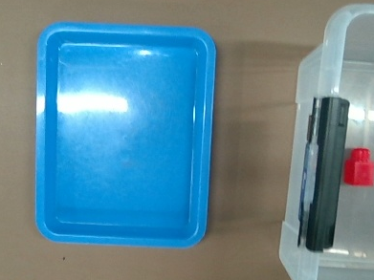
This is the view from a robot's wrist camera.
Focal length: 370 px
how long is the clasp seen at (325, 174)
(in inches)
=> ~7in
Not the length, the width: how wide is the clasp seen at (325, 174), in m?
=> ~0.04m
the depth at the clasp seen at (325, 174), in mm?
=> ~418mm
